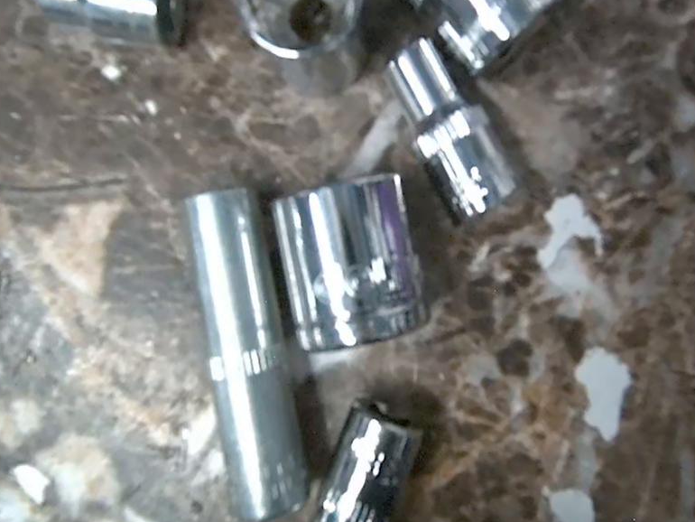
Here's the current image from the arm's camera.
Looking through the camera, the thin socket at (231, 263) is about 0.087 m away.
